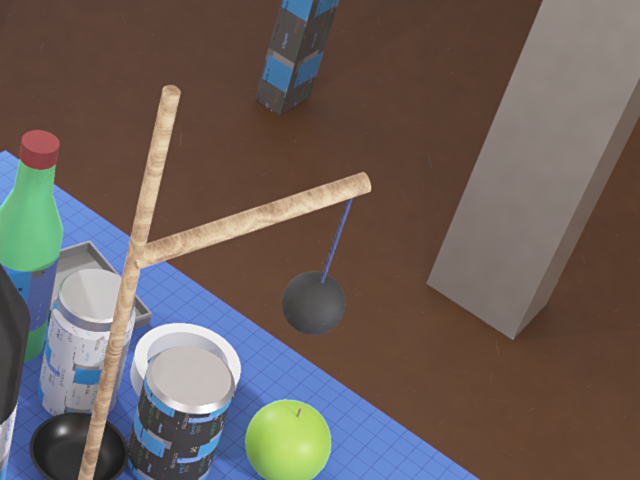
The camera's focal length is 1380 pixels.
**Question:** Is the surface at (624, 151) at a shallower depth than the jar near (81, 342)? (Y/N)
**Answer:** N

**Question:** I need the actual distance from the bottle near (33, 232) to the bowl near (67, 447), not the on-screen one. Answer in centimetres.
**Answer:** Somewhere around 18.7 centimeters.

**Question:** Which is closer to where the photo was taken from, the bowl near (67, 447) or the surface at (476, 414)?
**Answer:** The bowl near (67, 447), it seems.

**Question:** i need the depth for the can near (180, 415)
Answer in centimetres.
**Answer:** Around 110.6 centimeters.

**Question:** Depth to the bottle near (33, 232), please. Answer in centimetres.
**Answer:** The camera is 114.3 centimeters from the bottle near (33, 232).

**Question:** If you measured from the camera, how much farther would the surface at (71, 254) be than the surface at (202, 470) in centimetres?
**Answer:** Approximately 18.6 centimeters.

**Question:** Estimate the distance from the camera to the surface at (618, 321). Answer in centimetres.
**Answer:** Depth: 254.8 centimeters.

